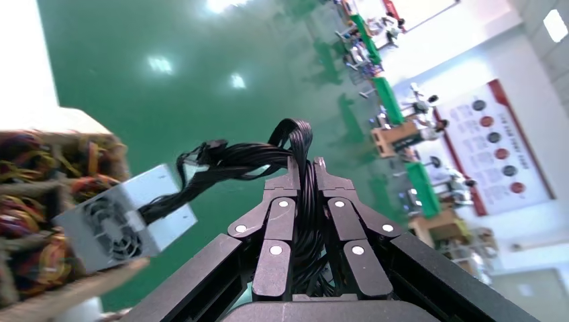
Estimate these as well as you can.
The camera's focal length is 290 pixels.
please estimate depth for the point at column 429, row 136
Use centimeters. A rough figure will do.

391 cm

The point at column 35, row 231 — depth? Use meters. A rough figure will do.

0.44 m

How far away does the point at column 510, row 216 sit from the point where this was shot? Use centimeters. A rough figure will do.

392 cm

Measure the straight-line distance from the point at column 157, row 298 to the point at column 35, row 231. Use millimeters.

504 mm

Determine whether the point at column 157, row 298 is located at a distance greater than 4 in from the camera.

nope

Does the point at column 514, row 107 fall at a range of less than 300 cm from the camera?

nope

